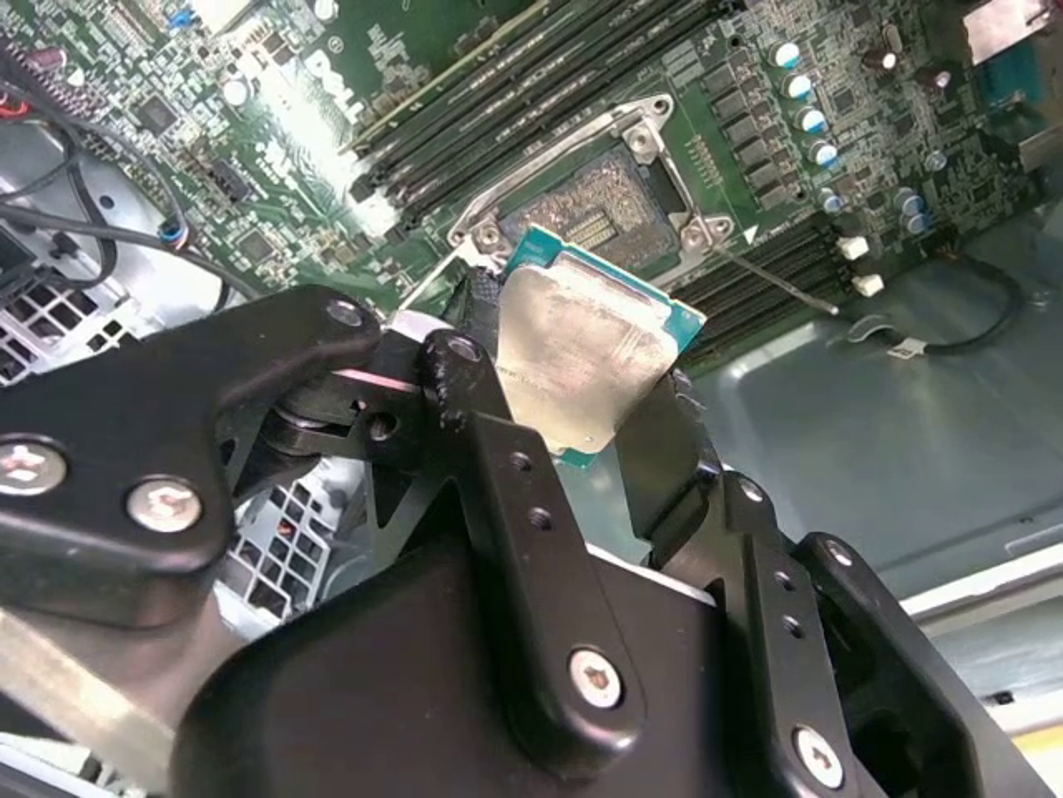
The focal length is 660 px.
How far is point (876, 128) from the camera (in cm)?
24.9
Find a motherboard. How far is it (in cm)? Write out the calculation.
Position in the image: (344, 145)
Edge pixels: (175, 182), (1035, 182)
Size in the image = 1035 - 175 = 860 px
True size ≈ 34.2 cm
Depth = focal length × true size / size in the image = 660 × 34.2 / 860 = 26.2 cm
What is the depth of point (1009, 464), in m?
0.202
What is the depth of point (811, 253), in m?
0.274
